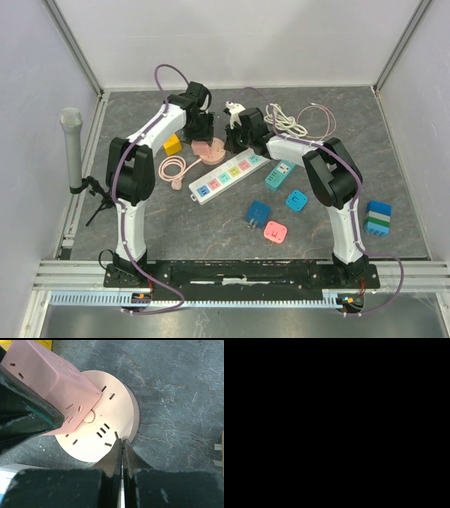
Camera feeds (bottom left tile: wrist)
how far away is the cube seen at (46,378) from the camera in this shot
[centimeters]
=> Looks like 11.0 cm.
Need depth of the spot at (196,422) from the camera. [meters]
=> Roughly 0.154 m from the viewpoint.
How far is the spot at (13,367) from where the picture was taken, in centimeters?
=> About 12.4 cm.
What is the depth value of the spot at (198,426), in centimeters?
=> 15.3 cm, roughly.
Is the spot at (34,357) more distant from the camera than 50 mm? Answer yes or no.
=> Yes.
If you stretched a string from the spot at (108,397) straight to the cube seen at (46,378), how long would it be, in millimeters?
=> My estimate is 64 mm.
